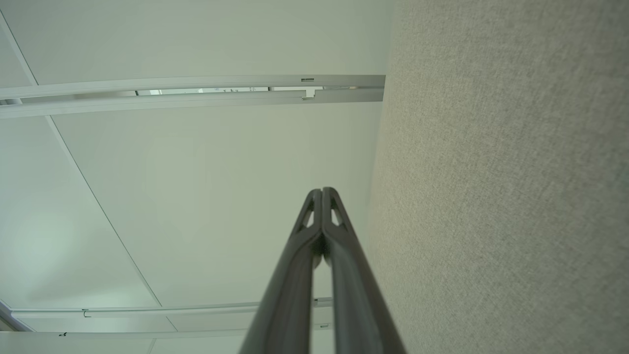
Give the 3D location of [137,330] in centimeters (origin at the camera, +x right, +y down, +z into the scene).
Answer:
(-95.5, 81.8, 124.4)

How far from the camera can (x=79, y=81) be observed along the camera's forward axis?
2.125 feet

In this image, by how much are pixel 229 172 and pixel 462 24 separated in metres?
0.751

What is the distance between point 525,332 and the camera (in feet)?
0.475

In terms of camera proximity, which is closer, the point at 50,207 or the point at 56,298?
the point at 50,207

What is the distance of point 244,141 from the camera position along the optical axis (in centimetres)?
75.8

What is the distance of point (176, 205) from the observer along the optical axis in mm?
863

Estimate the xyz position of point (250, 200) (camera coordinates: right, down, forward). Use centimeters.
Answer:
(-23.2, 8.4, 87.0)

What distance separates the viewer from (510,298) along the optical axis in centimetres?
15.5

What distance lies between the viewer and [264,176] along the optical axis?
0.822 metres

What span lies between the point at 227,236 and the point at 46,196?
639 mm

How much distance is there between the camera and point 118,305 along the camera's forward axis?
3.706 ft

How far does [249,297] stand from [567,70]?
1.289 meters

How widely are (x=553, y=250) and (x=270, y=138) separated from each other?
0.705 meters

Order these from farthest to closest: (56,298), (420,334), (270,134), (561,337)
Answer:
(56,298), (270,134), (420,334), (561,337)

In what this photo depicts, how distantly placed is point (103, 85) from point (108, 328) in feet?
4.307

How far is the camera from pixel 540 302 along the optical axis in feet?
0.442

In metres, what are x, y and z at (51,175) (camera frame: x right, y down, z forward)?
(-0.878, -0.007, 0.757)

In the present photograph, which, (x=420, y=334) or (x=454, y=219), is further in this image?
(x=420, y=334)

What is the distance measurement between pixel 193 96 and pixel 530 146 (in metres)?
0.749

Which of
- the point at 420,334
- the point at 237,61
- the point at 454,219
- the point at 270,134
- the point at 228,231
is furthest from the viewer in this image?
the point at 228,231

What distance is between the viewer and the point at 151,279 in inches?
41.25

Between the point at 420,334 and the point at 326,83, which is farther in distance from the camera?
the point at 326,83
